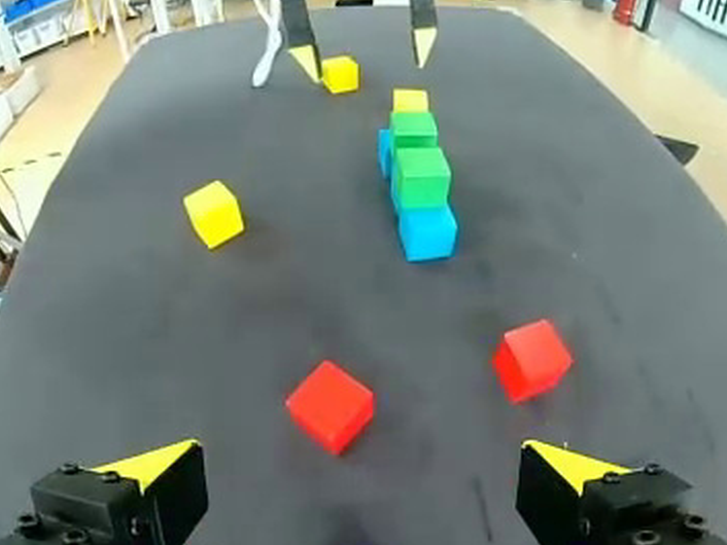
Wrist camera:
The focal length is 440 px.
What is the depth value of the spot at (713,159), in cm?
Around 177.1 cm
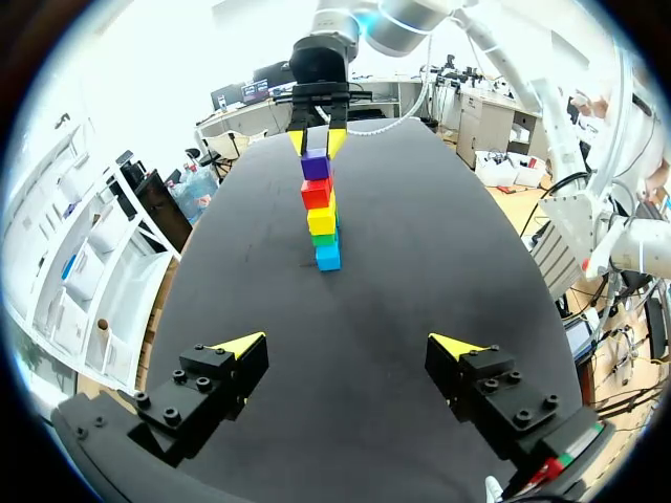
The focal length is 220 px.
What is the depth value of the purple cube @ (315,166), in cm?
Around 24.7 cm
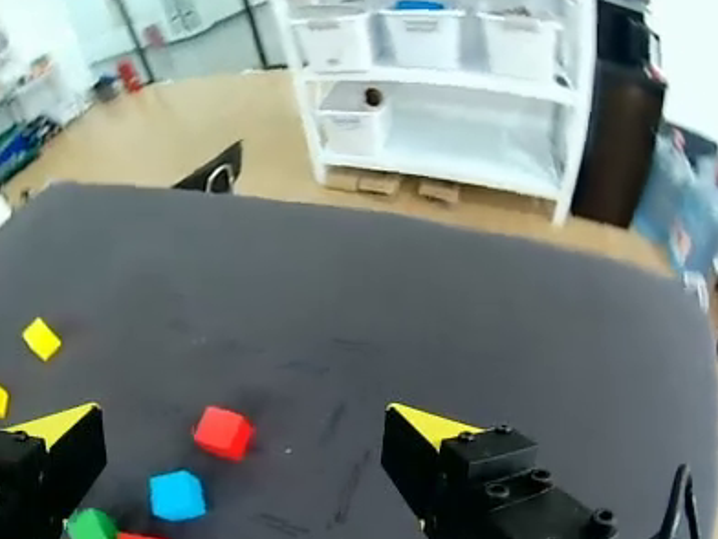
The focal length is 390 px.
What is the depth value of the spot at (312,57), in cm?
Around 129.8 cm
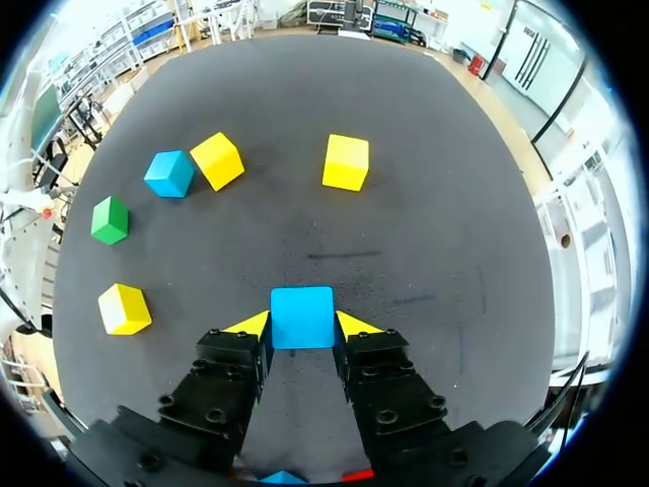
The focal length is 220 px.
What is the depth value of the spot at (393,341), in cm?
Around 6.9 cm
